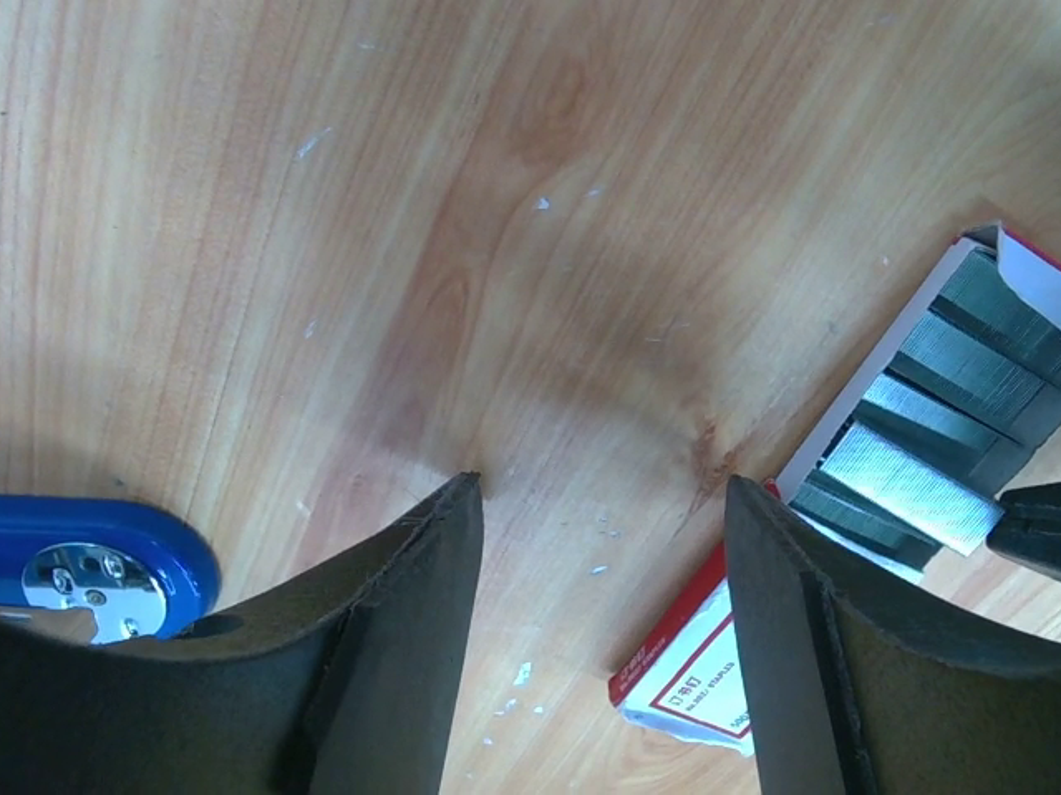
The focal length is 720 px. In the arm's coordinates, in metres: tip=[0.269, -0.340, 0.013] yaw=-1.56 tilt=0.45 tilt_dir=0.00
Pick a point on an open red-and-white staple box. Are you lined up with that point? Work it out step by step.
Open red-and-white staple box: at (955, 380)
Going straight down, the gripper lands at: (601, 480)
Gap right in the image ≈ 0.067 m
Gap up in the image ≈ 0.027 m
Image right, in the arm's axes = (cos(yaw), sin(yaw)) = (cos(-1.56), sin(-1.56)) = (0.011, -1.000)
Image up, in the arm's axes = (-sin(yaw), cos(yaw)) = (1.000, 0.011)
Move = gap right * image right + gap up * image up = 0.067 * (0.011, -1.000) + 0.027 * (1.000, 0.011) = (0.028, -0.067) m
Target = tip + move = (0.269, -0.340) + (0.028, -0.067) = (0.297, -0.407) m
Distance to move = sqrt(0.028^2 + (-0.067)^2) = 0.073 m
Lined up (within 0.02 m)? 0.073 >= 0.02, so no
